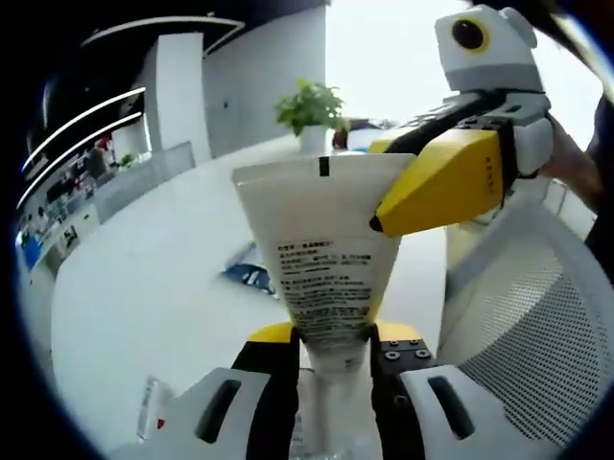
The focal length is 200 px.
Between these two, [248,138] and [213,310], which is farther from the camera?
[248,138]

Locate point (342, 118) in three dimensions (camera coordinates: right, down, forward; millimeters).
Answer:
(76, -565, 856)

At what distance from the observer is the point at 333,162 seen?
0.053 metres

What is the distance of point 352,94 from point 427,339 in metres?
2.349

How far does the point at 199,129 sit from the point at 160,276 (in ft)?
8.723

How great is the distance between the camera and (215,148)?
271.1 centimetres

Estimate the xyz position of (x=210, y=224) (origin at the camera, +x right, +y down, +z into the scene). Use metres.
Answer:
(-0.256, -0.025, 0.394)

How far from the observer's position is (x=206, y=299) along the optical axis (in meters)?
0.235

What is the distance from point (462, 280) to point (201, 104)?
3008mm

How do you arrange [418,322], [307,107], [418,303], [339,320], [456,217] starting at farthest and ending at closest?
[307,107] → [418,303] → [418,322] → [339,320] → [456,217]

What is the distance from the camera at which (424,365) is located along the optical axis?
0.062 meters

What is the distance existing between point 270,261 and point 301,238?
0.051 ft

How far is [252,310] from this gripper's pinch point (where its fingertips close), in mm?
139

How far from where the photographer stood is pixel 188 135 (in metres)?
1.895

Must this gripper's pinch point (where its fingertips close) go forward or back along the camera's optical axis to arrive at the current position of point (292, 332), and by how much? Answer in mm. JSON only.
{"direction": "back", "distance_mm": 28}

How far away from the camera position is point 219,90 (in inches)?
83.52

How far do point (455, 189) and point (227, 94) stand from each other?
10.748 ft

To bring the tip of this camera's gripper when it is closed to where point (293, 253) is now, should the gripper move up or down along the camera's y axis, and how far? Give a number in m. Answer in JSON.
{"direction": "up", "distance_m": 0.045}

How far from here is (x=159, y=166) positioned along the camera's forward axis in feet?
3.914

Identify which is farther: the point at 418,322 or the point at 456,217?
the point at 418,322

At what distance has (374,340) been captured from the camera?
9.0 cm

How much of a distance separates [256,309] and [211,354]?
8.2 cm

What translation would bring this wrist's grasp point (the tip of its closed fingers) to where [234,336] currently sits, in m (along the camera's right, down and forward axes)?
(-0.103, 0.064, 0.069)

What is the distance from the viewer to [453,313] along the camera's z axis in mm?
219

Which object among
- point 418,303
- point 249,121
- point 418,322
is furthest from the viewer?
point 249,121

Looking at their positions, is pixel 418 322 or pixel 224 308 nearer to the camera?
pixel 418 322

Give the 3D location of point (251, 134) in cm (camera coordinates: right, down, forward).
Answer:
(-105.7, -142.9, 246.3)
